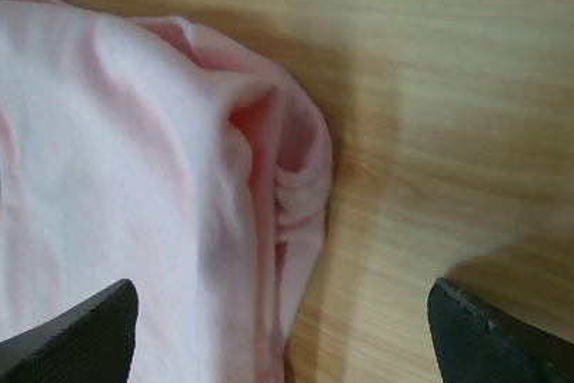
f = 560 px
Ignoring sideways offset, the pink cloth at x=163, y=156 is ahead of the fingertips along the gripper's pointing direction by 4 centimetres.
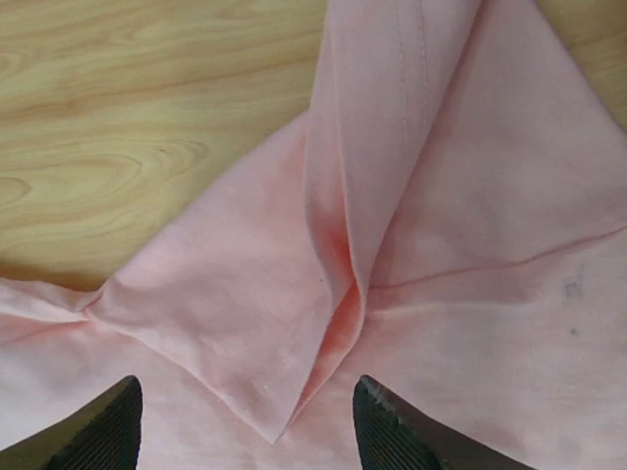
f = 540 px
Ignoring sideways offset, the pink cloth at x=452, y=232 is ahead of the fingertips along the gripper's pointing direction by 6 centimetres.
